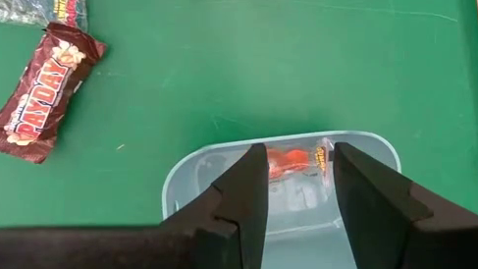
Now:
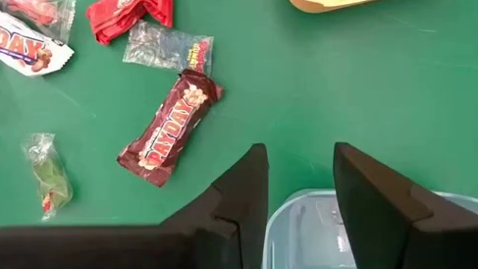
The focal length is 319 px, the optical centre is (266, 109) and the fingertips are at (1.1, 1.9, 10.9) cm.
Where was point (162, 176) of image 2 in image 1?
[41, 151]
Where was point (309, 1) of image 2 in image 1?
out of view
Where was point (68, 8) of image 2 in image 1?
out of view
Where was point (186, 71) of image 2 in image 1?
[53, 25]
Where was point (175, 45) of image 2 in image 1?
out of view
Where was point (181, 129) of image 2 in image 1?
[56, 94]
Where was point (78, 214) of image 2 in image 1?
out of view
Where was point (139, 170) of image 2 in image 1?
[10, 147]
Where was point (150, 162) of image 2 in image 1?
[23, 137]
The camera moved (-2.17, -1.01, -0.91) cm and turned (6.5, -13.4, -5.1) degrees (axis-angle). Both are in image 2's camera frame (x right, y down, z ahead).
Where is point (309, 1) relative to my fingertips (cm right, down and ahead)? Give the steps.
Same point in image 1: out of view, so can't triangulate
Depth ≈ 20.4 cm
Right of the camera = (x - centre x) × depth / focal length = (309 - 266) × 20.4 / 319 = 2.7 cm
Down from the camera = (y - centre y) × depth / focal length = (1 - 109) × 20.4 / 319 = -6.9 cm
From the fingertips = (right, down, depth) - fingertips = (2.7, -6.9, 20.4) - (1.1, 1.9, 10.9) = (1.6, -8.8, 9.5) cm
Between the fingers? no
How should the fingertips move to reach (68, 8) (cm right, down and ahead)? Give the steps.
Same point in image 1: out of view, so can't triangulate
Depth ≈ 26.5 cm
Right of the camera ≈ -16.7 cm
Down from the camera ≈ -8.5 cm
From the fingertips = (right, down, depth) - fingertips = (-16.7, -8.5, 26.5) - (1.1, 1.9, 10.9) = (-17.8, -10.4, 15.6) cm
Between the fingers? no
